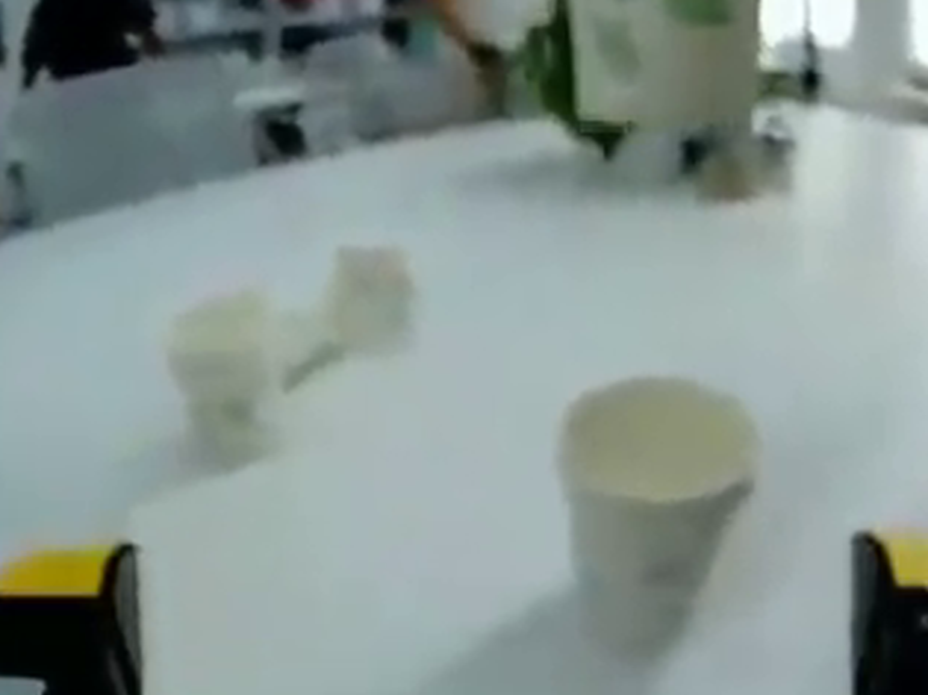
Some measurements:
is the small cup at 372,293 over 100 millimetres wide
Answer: no
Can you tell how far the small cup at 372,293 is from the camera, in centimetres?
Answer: 44.8
